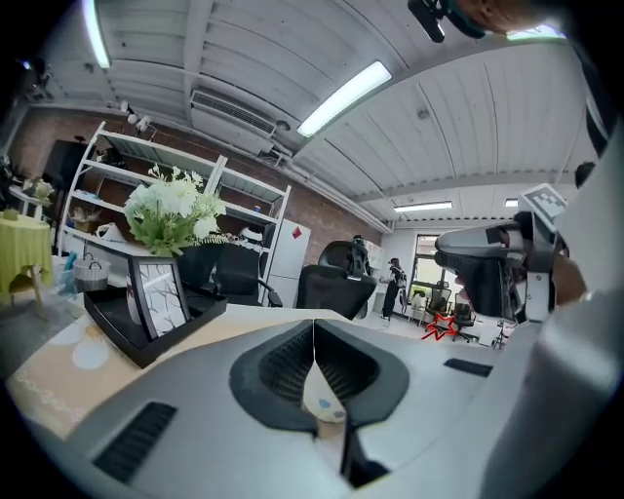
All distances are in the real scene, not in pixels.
Measured point to point, the spot at (386, 206) and the spot at (252, 173) are 3.25 m apart.
When the spot at (386, 206) and the spot at (355, 133) are compared by distance to the camera, the closer is the spot at (355, 133).
The camera is separated from the spot at (252, 173) by 2.31 m.
Between the spot at (355, 133) and the spot at (385, 204), the distance is 2.20 m.
